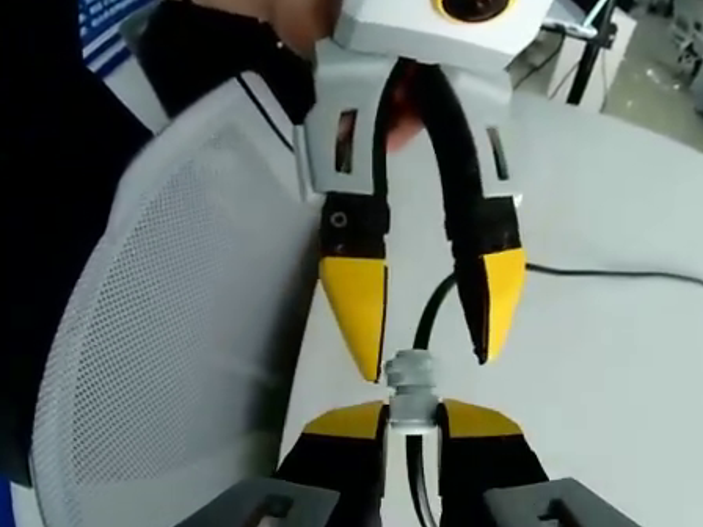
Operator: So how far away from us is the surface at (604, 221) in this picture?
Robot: ~313 mm
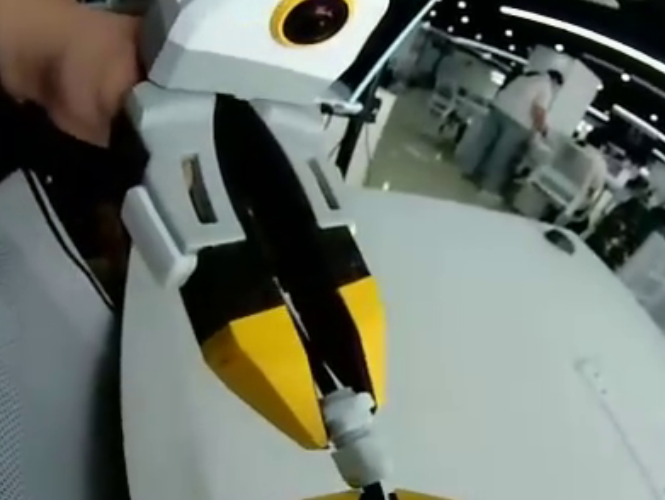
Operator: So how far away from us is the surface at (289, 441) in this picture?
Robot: ~249 mm
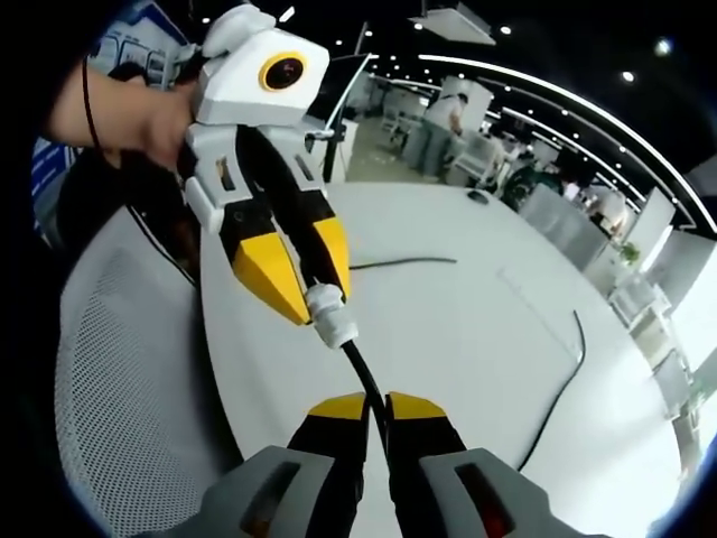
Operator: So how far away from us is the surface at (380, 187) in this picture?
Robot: ~677 mm
